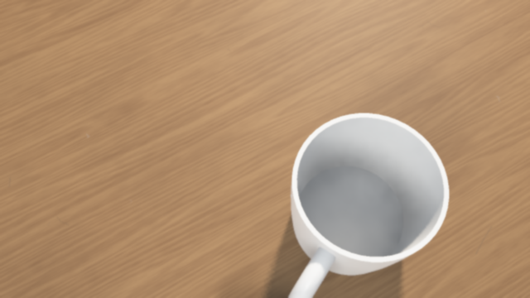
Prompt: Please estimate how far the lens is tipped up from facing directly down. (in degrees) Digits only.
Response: 23

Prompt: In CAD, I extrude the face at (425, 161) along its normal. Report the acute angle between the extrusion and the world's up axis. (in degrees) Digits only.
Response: 88

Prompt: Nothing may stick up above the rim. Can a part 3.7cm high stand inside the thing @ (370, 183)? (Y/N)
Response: Y

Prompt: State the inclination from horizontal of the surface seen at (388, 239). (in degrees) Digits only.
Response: 0

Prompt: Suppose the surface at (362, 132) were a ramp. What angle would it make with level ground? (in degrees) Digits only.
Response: 88

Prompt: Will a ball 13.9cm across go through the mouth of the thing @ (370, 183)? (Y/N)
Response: N

